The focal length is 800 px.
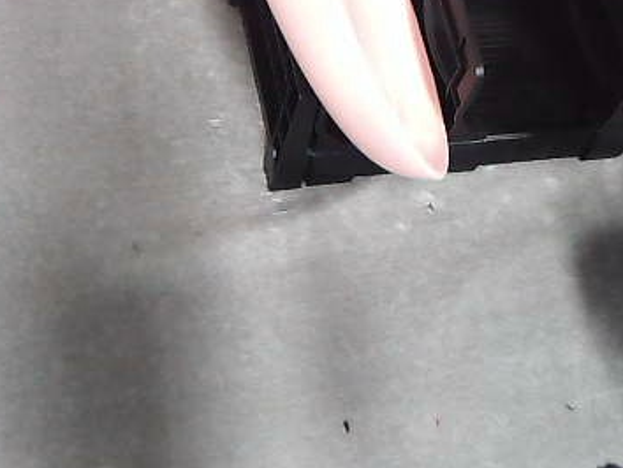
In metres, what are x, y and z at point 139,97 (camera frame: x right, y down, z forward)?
(-0.081, -0.064, 0.394)

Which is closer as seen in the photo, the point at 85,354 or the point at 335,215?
the point at 85,354

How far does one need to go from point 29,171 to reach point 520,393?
24.6 centimetres

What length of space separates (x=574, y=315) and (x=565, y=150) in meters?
0.091

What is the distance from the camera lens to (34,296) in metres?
0.345

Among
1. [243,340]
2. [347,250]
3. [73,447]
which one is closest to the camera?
[73,447]

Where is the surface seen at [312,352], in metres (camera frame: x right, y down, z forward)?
(0.000, 0.054, 0.358)

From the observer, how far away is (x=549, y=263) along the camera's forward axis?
1.314 ft

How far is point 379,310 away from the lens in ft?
1.222

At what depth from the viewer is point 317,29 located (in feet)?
0.876

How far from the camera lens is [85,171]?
0.373 m

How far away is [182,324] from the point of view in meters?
0.352

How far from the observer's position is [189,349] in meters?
0.348

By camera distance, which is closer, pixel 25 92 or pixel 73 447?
pixel 73 447

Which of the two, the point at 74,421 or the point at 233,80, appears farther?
the point at 233,80

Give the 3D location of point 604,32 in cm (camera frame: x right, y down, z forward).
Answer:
(14.9, -10.2, 41.0)

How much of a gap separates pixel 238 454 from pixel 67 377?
77 mm

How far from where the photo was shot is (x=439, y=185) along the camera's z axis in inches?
16.02

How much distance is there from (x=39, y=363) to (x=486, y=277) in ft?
0.686

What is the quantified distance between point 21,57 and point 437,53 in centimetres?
19.8

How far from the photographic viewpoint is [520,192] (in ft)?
1.361

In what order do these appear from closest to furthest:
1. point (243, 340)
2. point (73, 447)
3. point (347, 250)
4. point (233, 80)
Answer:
point (73, 447) → point (243, 340) → point (347, 250) → point (233, 80)

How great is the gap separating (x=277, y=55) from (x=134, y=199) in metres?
0.092
